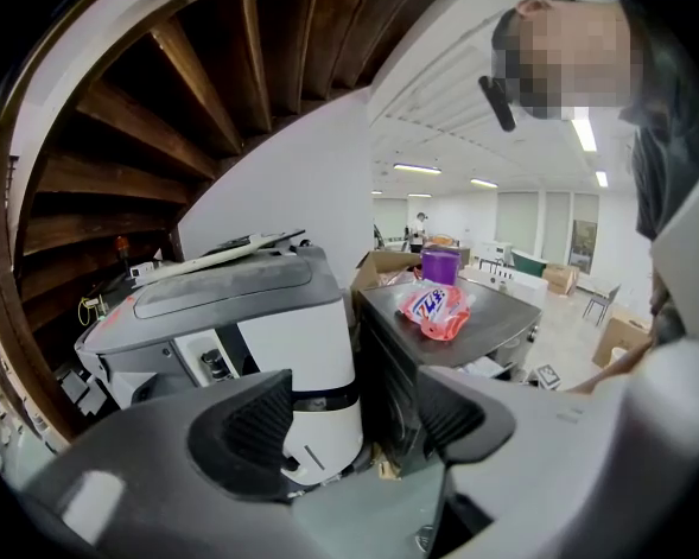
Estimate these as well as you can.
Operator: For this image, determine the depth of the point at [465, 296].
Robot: 44 centimetres.
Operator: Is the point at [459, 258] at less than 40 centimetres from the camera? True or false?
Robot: False.
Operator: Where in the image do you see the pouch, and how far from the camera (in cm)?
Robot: [437, 310], 46 centimetres
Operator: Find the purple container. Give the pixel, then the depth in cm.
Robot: [439, 265], 66 centimetres
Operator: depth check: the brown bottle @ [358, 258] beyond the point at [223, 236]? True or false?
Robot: Not visible.
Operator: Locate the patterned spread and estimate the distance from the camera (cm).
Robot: Patterned spread not found.
